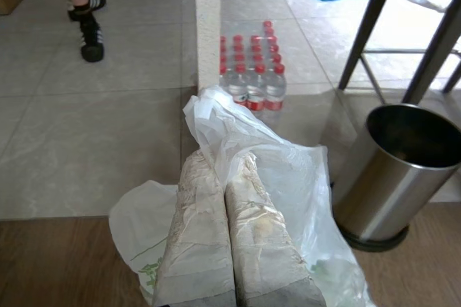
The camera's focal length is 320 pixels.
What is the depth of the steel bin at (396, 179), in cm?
65.4
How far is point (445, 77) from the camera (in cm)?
129.9
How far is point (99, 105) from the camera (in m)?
1.259
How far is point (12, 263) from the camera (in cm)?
82.3
